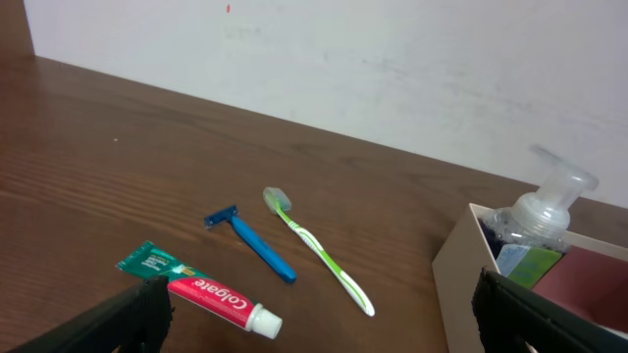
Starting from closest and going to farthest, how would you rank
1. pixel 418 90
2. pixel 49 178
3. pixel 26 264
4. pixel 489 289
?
pixel 489 289
pixel 26 264
pixel 49 178
pixel 418 90

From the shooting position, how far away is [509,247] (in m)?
0.282

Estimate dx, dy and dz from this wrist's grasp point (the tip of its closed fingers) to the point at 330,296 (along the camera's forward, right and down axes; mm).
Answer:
(207, 14, 80)

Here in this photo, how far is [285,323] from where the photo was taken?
269 mm

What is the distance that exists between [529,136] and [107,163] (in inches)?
27.18

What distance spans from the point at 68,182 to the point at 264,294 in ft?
0.837

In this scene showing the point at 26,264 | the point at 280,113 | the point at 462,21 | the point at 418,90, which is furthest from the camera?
the point at 280,113

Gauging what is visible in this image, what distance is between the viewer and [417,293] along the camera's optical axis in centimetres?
33.0

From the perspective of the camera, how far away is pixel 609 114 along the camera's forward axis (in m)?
0.557

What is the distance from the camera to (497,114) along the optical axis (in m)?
0.577

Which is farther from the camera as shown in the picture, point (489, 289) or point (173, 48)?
point (173, 48)

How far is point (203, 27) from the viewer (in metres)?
0.556

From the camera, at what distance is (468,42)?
0.523 meters

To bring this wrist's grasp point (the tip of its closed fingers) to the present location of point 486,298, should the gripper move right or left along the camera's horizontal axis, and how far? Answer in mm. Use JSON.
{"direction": "right", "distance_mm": 48}

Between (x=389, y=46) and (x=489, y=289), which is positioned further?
(x=389, y=46)

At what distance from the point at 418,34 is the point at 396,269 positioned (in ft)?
1.271

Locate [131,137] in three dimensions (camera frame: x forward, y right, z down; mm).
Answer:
(452, -264, -57)

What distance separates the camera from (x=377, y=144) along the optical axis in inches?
24.68

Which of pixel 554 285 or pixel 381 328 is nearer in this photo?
pixel 381 328

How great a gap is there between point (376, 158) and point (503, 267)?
31.3 centimetres

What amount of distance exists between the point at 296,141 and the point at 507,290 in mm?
496

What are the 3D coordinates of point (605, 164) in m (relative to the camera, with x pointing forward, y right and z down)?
(0.605, 0.555, -0.025)

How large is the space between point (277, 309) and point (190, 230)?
125mm

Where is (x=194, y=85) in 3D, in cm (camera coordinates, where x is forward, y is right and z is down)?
(61.2, -23.6, -17.7)

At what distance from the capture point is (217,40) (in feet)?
1.855

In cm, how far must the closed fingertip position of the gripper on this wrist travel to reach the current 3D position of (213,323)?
19.8

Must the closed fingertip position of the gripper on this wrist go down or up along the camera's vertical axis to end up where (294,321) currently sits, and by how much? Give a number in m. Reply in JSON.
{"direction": "down", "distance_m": 0.090}
